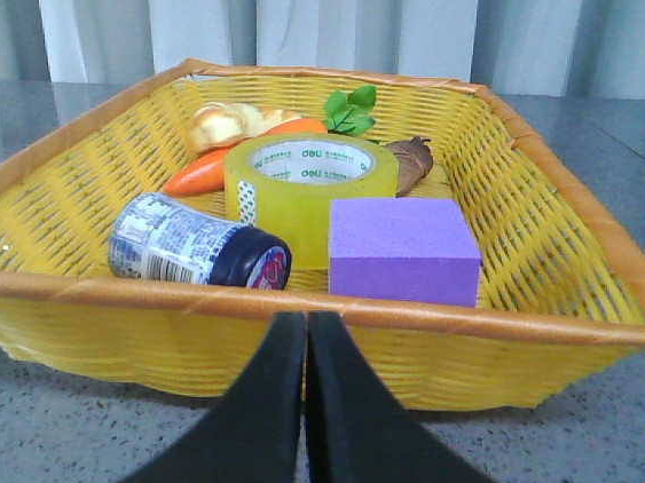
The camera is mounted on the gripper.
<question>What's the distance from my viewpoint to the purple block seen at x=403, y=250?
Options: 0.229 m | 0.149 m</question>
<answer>0.229 m</answer>
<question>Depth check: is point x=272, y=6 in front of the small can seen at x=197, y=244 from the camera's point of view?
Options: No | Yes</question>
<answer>No</answer>
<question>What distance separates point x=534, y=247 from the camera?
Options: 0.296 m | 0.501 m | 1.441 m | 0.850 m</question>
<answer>0.296 m</answer>
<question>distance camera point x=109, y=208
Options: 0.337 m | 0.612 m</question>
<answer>0.337 m</answer>
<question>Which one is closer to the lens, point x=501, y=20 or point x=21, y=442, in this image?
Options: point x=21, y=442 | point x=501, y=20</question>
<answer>point x=21, y=442</answer>
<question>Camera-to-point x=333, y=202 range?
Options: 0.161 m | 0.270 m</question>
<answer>0.270 m</answer>
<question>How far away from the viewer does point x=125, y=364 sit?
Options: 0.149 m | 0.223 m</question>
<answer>0.223 m</answer>
